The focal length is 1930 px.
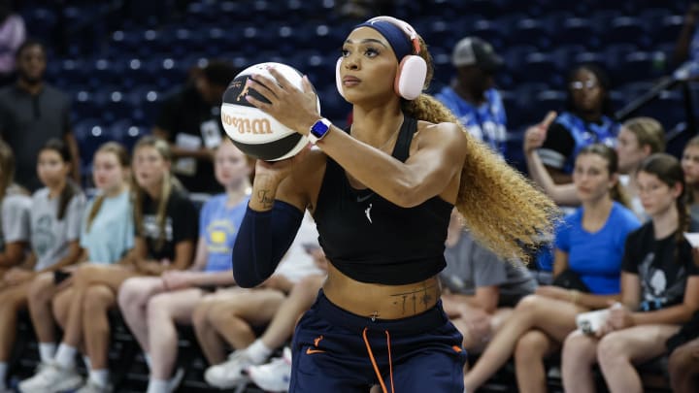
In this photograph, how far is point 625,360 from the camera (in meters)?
8.29

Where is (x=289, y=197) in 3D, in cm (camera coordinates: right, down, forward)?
(-17, 0, 545)

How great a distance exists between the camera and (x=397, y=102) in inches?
218

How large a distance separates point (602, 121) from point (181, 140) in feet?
11.6

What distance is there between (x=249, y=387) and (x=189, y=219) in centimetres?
118

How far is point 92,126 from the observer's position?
744 inches

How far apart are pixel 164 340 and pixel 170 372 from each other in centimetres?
22

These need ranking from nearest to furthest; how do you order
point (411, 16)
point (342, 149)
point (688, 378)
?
point (342, 149), point (688, 378), point (411, 16)

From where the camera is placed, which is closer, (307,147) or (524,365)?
(307,147)

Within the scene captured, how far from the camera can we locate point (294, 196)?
5.45 metres

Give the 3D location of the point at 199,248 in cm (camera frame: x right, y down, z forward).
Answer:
(-86, 30, 1108)

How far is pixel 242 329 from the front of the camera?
396 inches

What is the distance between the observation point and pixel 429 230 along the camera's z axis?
5332mm

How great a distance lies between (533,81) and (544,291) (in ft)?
24.0

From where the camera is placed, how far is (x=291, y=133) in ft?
16.6

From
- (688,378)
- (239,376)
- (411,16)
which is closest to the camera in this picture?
(688,378)

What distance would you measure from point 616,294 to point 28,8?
624 inches

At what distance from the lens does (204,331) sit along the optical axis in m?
10.2

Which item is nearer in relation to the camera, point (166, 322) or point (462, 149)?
point (462, 149)

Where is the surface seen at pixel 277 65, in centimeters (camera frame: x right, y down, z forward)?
(-19, -35, 512)

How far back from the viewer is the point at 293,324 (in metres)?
9.88

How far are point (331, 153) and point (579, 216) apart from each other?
4.96 m
